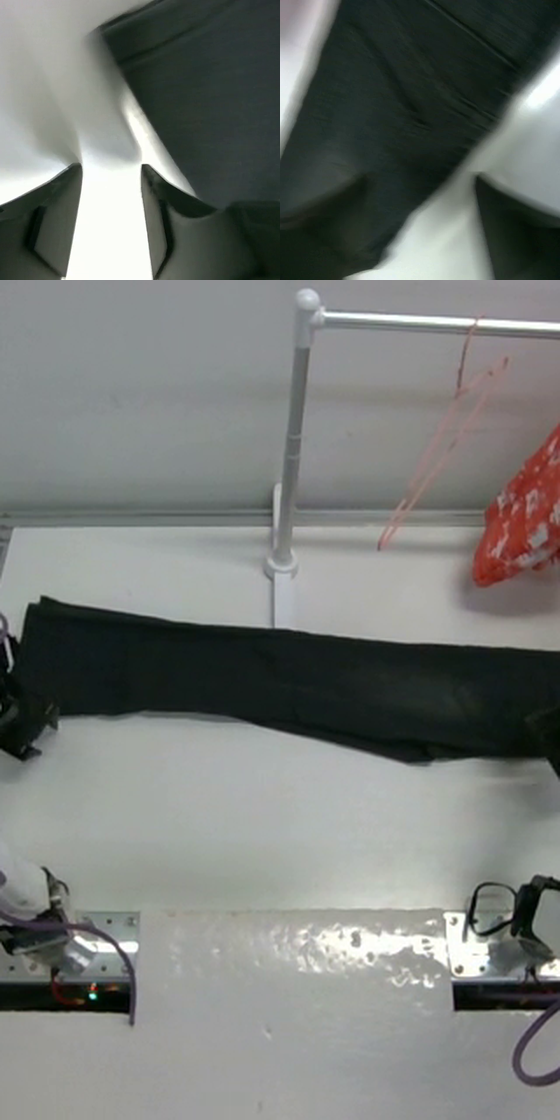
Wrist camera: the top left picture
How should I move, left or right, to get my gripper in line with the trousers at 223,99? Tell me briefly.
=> Right.
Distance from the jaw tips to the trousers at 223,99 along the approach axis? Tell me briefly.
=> 31 mm ahead.
